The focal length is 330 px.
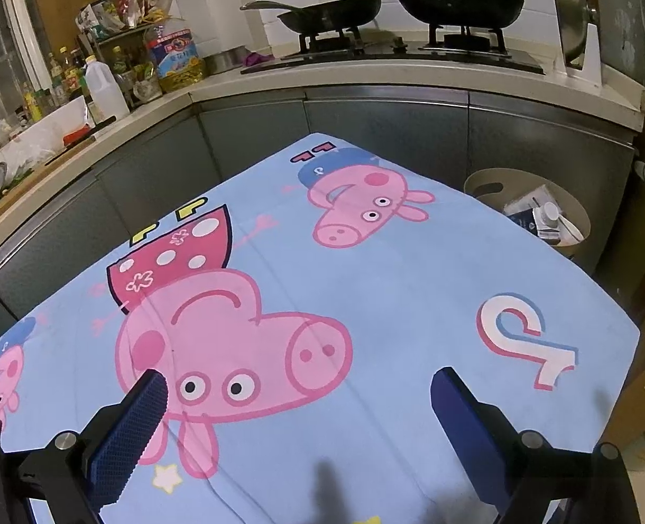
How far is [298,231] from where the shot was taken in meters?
0.39

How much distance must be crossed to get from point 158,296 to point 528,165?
682 millimetres

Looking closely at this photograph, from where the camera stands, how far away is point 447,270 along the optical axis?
31.5 centimetres

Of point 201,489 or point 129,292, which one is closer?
point 201,489

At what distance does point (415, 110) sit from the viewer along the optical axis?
595mm

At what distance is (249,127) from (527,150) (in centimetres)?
69.3

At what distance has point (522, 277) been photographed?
29.2 cm

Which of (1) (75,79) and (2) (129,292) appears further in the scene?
(1) (75,79)

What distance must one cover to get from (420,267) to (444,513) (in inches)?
9.04

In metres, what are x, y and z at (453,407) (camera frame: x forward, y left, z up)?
(0.087, -0.042, -0.044)

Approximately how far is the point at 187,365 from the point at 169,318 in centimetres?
6.9

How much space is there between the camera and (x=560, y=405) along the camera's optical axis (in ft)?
0.65

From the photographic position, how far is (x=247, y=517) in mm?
176

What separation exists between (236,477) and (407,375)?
15.8 centimetres

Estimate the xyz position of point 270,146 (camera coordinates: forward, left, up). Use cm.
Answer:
(84.1, 13.7, 31.7)

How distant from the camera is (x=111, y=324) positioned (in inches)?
12.80

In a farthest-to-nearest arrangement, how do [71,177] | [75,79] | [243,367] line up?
[75,79], [71,177], [243,367]

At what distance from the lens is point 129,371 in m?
0.27

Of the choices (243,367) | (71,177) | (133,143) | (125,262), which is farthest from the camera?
(133,143)

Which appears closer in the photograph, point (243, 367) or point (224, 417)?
point (224, 417)

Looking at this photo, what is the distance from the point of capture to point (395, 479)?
0.19 m

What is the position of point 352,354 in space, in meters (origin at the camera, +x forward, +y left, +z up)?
(0.266, -0.026, -0.078)

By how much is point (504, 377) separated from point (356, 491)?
0.15 metres
